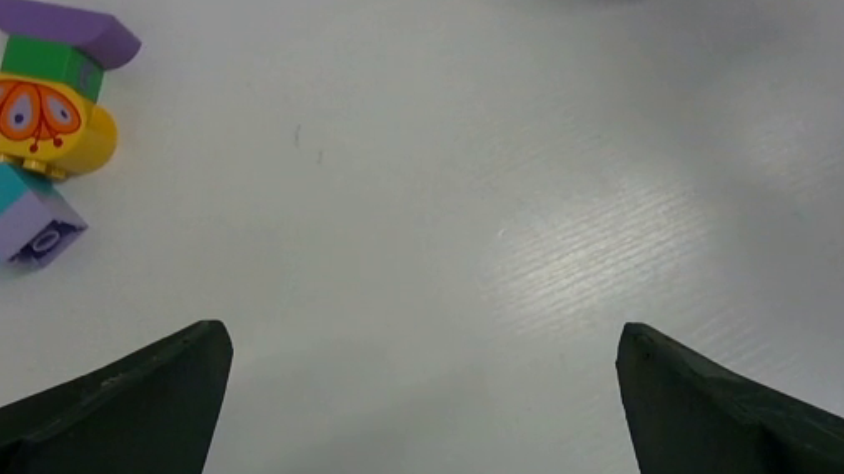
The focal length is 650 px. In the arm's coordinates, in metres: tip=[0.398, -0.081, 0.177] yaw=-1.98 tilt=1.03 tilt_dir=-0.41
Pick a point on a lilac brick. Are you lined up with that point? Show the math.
Lilac brick: at (37, 226)
Spot straight below the gripper: (436, 346)
Gap right in the image ≈ -0.187 m
Gap up in the image ≈ 0.057 m
Image right, in the arm's axes = (cos(yaw), sin(yaw)) = (cos(-1.98), sin(-1.98)) = (-0.398, -0.917)
Image up, in the arm's axes = (-sin(yaw), cos(yaw)) = (0.917, -0.398)
Move = gap right · image right + gap up · image up = -0.187 · (-0.398, -0.917) + 0.057 · (0.917, -0.398) = (0.127, 0.149) m
Target = tip + move = (0.398, -0.081) + (0.127, 0.149) = (0.525, 0.068) m
Distance to move = √(0.127² + 0.149²) = 0.196 m
Lined up (within 0.02 m)? 0.196 ≥ 0.02, so no
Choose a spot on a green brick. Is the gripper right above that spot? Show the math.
Green brick: at (57, 62)
Spot straight below the gripper: (436, 346)
Gap right in the image ≈ -0.182 m
Gap up in the image ≈ 0.137 m
Image right, in the arm's axes = (cos(yaw), sin(yaw)) = (cos(-1.98), sin(-1.98)) = (-0.398, -0.917)
Image up, in the arm's axes = (-sin(yaw), cos(yaw)) = (0.917, -0.398)
Move = gap right · image right + gap up · image up = -0.182 · (-0.398, -0.917) + 0.137 · (0.917, -0.398) = (0.198, 0.112) m
Target = tip + move = (0.398, -0.081) + (0.198, 0.112) = (0.596, 0.031) m
Distance to move = √(0.198² + 0.112²) = 0.227 m
Lined up (within 0.02 m)? 0.227 ≥ 0.02, so no
